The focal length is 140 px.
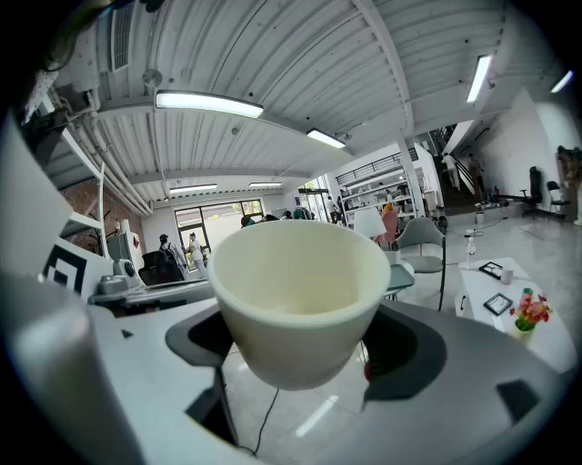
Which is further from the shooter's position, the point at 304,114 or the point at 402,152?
the point at 402,152

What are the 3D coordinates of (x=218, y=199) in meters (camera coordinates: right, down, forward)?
(-2.852, -1.233, 4.705)

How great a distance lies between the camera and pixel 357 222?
815 mm

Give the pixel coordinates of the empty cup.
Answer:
[301, 291]

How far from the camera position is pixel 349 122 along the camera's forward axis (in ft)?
7.784

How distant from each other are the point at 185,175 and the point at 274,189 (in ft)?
11.140

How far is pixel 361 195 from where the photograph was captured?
12.379 feet

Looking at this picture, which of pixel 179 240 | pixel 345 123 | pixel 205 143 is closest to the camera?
pixel 205 143

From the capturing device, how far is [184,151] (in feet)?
6.399

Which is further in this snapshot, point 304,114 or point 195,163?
point 195,163

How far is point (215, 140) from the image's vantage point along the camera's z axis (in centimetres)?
204.3

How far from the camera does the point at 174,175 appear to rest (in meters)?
2.388

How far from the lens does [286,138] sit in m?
2.631

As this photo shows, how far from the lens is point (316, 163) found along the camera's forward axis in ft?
14.070

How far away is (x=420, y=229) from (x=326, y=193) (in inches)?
177.36

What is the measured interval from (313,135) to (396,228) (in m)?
2.312

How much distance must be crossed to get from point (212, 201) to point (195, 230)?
1.212 m

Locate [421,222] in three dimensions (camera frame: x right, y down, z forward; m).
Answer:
(1.288, -0.103, 1.106)
